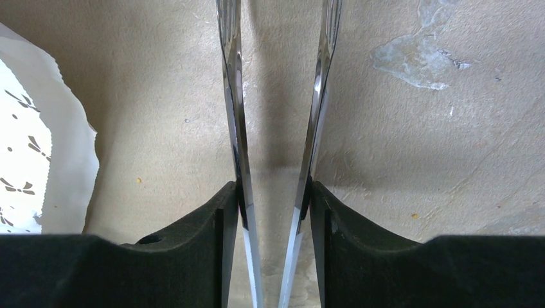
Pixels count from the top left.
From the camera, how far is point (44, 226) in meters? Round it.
about 0.17 m
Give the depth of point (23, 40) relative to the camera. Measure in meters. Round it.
about 0.11 m
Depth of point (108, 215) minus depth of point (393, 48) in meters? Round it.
about 0.11 m
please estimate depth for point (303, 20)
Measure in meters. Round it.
about 0.12 m
